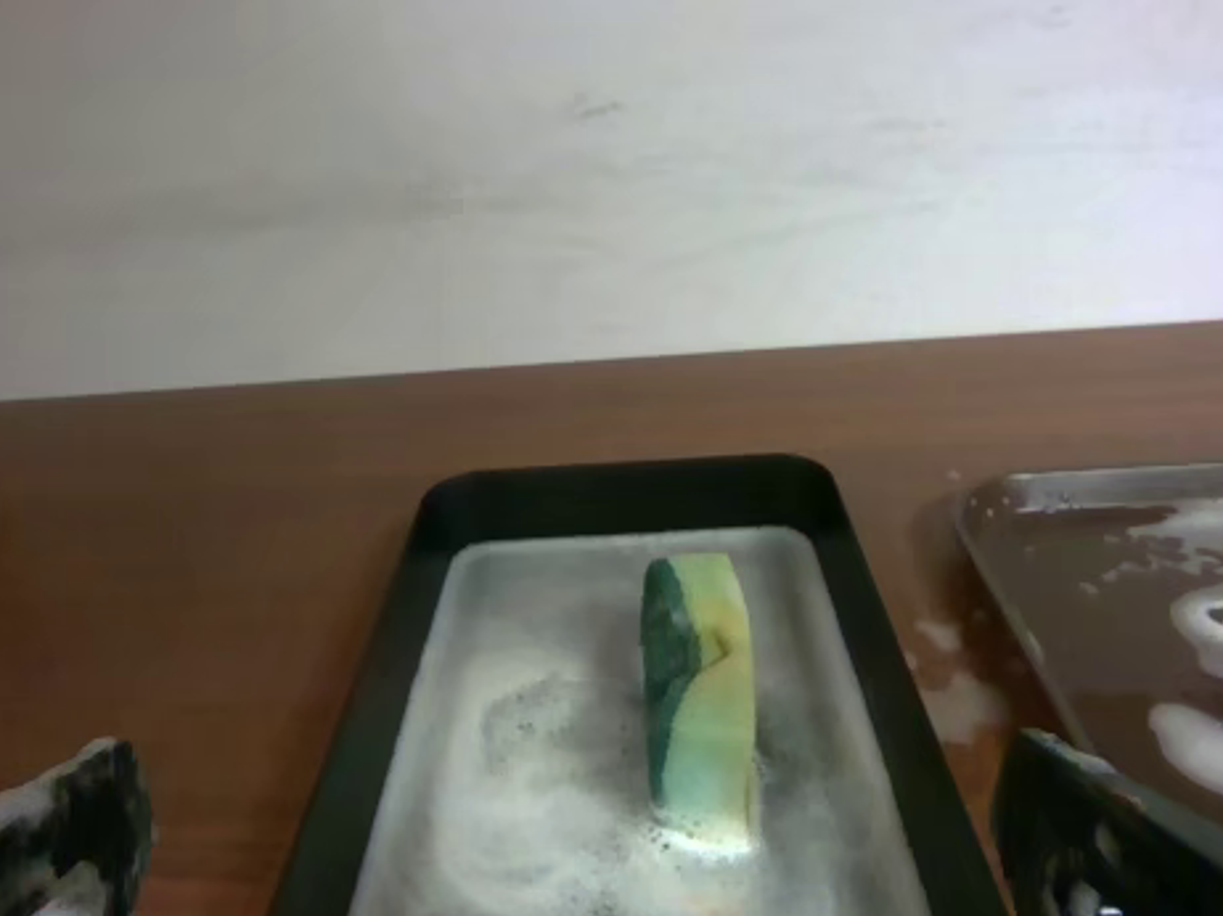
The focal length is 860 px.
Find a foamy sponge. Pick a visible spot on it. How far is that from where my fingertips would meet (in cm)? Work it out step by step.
Where the fingertips would meet: at (567, 782), depth ~ 9.5 cm
Foamy sponge: at (694, 623), depth ~ 30.0 cm
Forward = object depth - fingertip depth = 30.0 - 9.5 = 20.5 cm
Right of the fingertips ~ 4.2 cm
Down from the fingertips ~ 1.7 cm
Straight-line distance = sqrt(forward**2 + right**2 + down**2) = sqrt(20.5**2 + 4.2**2 + 1.7**2) = 21.0 cm
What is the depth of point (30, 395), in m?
0.676
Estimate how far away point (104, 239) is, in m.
0.607
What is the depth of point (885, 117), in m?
0.531
